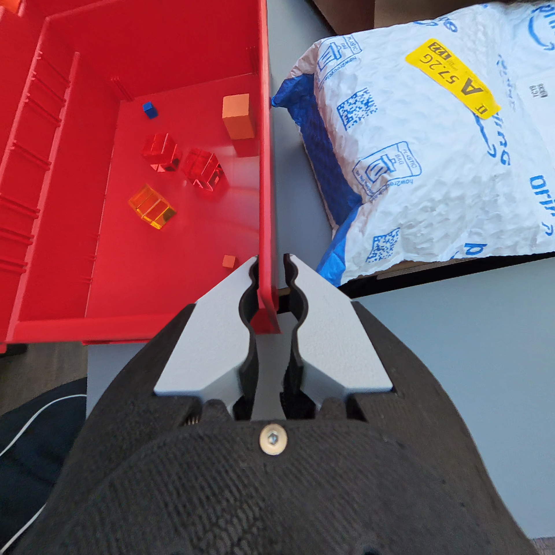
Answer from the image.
**How far are point column 458, row 50 and point column 375, row 514 from each other in centimeters?**
Roughly 21.6 cm.

**Distance from point column 548, row 263 to point column 283, row 464 in centimeters?**
Around 23.4 cm.

**Could you tell me how far apart point column 253, row 261 and point column 129, row 223 really are in centimeters?**
About 17.9 cm, straight-line.

